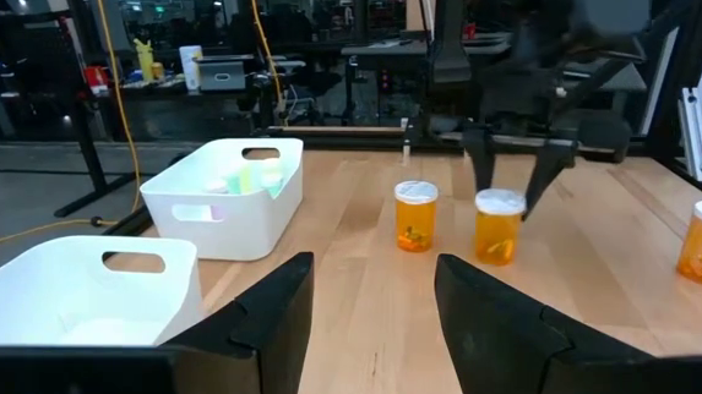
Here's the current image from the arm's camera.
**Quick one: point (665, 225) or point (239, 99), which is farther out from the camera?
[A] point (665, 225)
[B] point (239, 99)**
[B] point (239, 99)

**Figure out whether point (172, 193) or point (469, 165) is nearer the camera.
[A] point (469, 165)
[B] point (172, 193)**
[B] point (172, 193)

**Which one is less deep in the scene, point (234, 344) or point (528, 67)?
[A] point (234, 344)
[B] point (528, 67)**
[A] point (234, 344)

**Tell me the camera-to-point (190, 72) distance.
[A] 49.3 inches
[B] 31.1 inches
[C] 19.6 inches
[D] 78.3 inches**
[D] 78.3 inches

